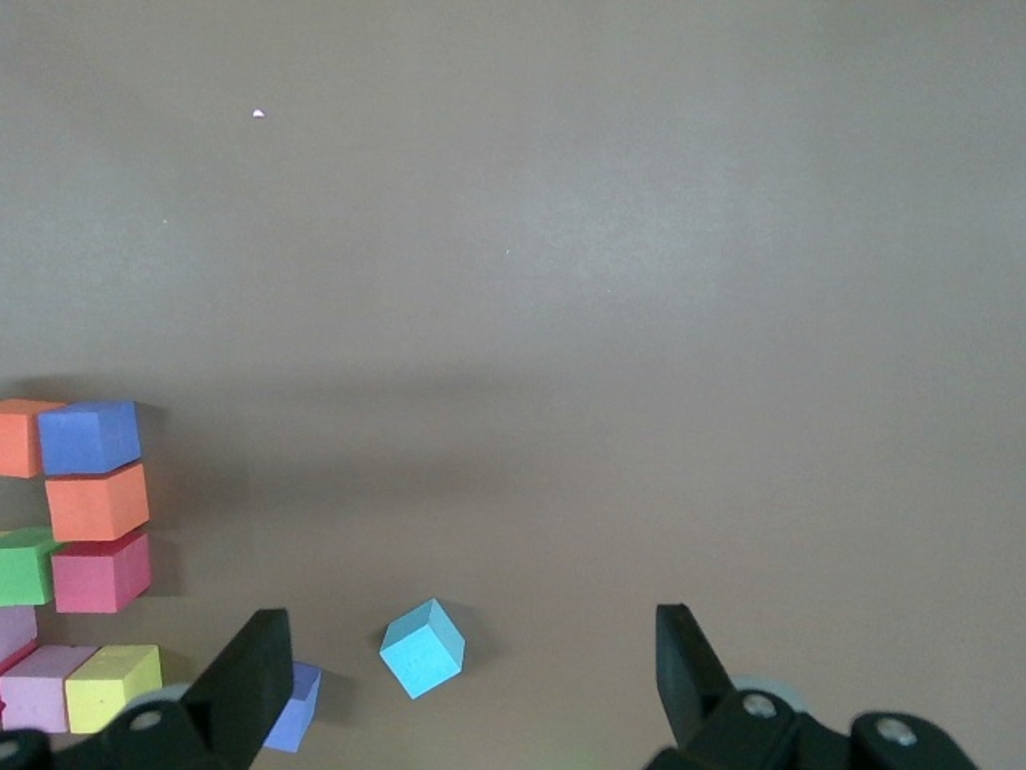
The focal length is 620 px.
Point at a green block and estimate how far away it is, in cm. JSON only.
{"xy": [26, 576], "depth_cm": 60.0}
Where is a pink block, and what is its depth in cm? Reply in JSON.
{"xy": [98, 576], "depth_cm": 60.1}
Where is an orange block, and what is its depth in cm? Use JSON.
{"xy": [105, 506], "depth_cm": 58.8}
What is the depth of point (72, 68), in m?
0.590
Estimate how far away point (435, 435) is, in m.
0.641
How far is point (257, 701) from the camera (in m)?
0.129
